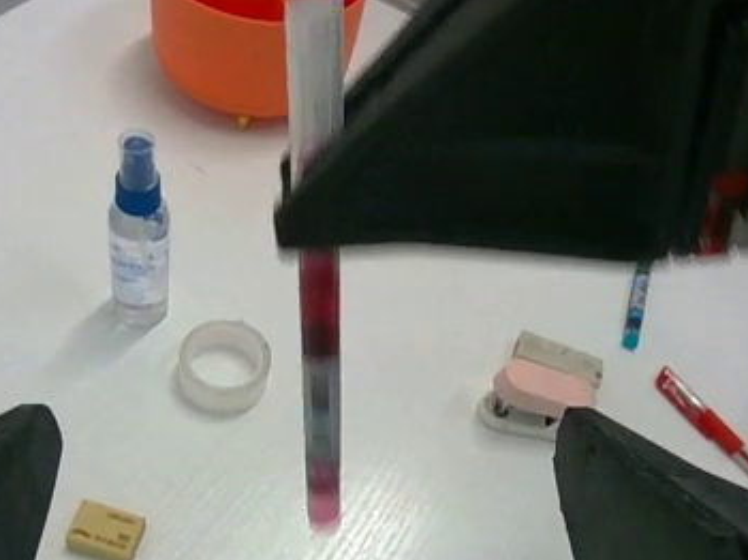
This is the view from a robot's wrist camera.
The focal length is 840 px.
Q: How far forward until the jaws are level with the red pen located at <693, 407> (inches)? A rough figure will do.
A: 8 in
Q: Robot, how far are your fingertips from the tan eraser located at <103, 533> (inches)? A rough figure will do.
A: 11 in
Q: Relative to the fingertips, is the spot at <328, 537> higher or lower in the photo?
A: lower
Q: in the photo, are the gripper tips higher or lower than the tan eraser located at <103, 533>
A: higher
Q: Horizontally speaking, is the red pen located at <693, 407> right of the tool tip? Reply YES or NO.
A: YES
